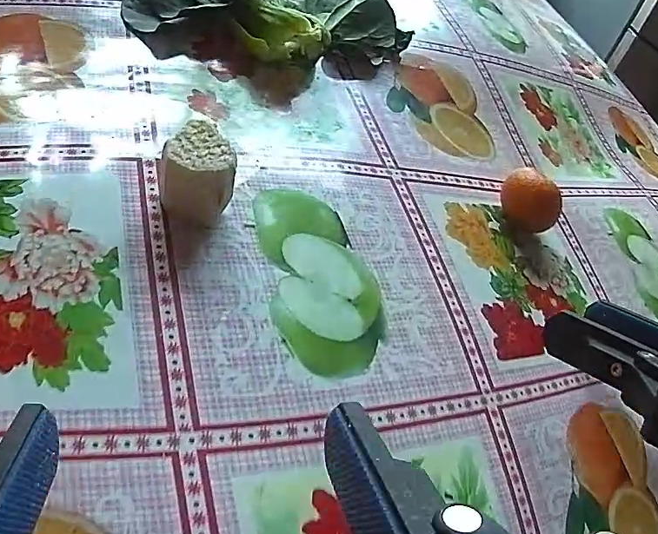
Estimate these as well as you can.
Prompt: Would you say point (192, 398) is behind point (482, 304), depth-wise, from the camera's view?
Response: no

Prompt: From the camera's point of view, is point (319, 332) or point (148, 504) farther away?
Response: point (319, 332)

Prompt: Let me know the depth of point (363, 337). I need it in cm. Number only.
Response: 20.2

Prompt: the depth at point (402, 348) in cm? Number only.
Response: 20.6

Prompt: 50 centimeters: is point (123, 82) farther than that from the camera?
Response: no

